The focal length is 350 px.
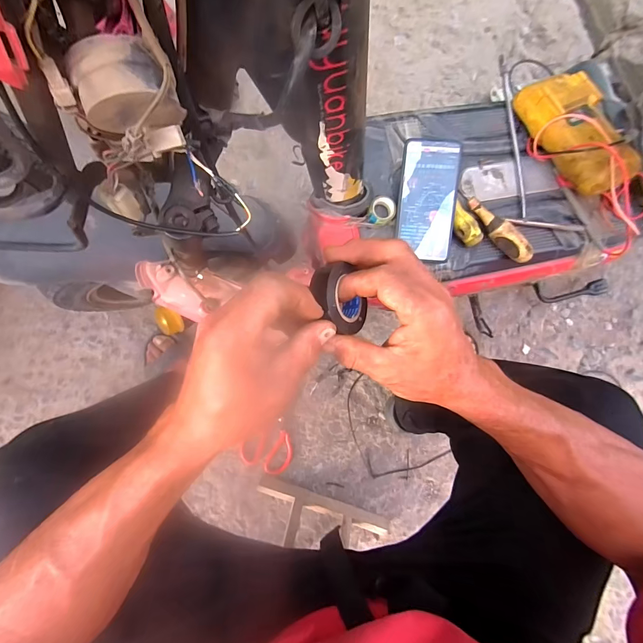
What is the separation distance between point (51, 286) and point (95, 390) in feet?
1.302

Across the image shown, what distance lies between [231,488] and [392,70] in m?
1.156

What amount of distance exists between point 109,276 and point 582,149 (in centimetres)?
63.7

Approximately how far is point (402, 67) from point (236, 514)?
4.007ft

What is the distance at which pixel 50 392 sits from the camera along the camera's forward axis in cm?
79.4

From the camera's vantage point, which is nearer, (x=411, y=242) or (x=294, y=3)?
(x=294, y=3)

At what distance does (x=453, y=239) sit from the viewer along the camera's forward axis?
0.502 meters

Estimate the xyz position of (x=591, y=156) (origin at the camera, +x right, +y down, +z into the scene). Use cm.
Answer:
(36.5, -22.3, 46.8)

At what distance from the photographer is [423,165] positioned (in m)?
0.477

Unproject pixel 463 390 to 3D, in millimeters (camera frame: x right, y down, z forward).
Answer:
(107, 52, 260)

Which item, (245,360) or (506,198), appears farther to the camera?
(506,198)

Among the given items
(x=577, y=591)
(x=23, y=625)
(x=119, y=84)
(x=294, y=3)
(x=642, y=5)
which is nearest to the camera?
(x=119, y=84)

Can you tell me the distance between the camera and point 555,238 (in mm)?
523

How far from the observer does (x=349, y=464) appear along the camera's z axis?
2.663ft

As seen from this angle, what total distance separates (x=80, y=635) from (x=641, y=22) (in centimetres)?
182.5

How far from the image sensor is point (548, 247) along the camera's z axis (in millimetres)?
526

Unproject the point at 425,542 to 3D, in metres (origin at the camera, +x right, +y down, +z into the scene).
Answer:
(0.125, 0.265, 0.416)

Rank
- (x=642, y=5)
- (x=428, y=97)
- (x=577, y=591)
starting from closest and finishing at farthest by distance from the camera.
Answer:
(x=577, y=591)
(x=428, y=97)
(x=642, y=5)

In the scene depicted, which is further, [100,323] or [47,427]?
[100,323]

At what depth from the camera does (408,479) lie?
819mm

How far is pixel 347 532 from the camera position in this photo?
2.511 feet

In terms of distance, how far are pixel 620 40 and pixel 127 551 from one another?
173.8 cm

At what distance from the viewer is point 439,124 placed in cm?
52.4
